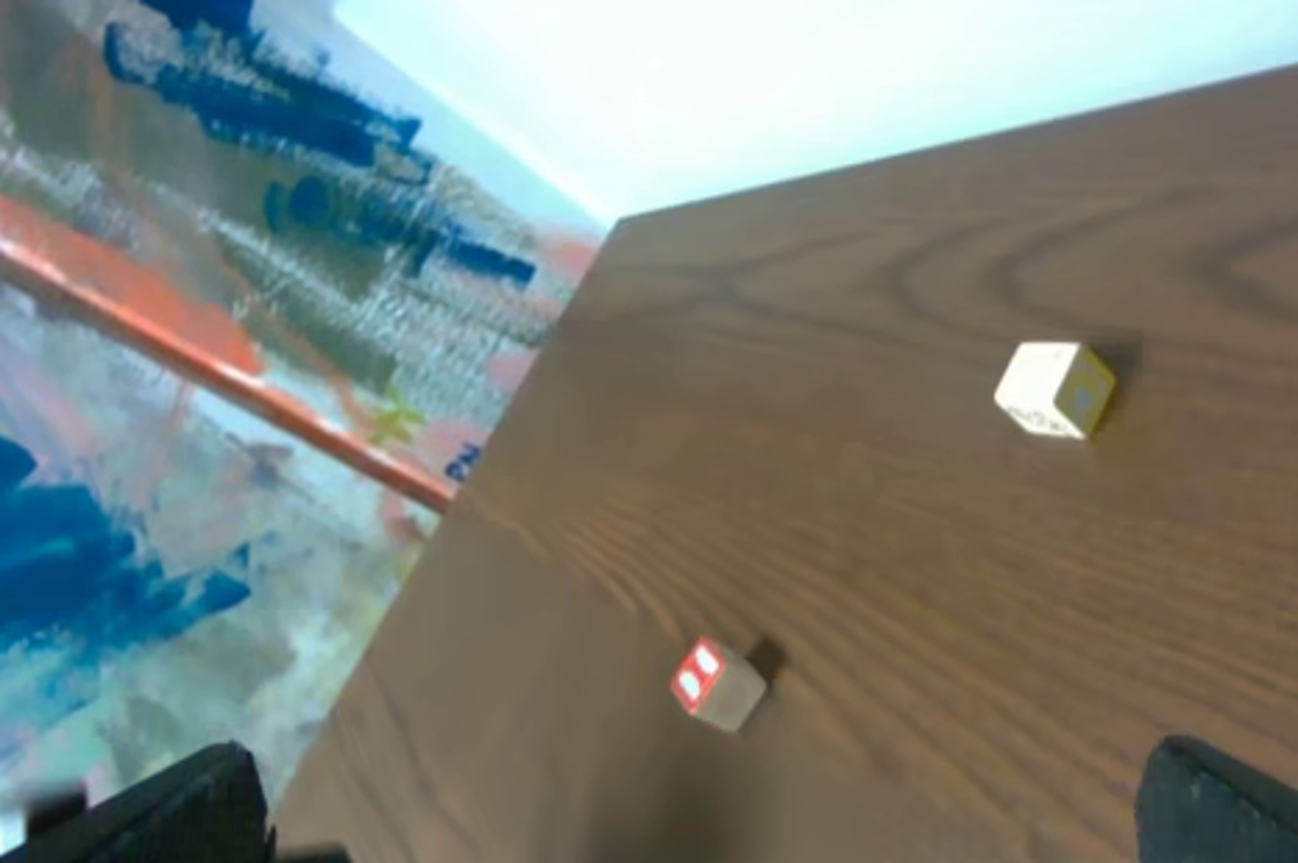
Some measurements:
### Please report the distance between the lens and the block at [1059, 385].
A. 8 cm
B. 17 cm
C. 76 cm
D. 36 cm
D

### Give me the width of the block at [1059, 385], please.
A. 7 cm
B. 13 cm
C. 22 cm
D. 4 cm
D

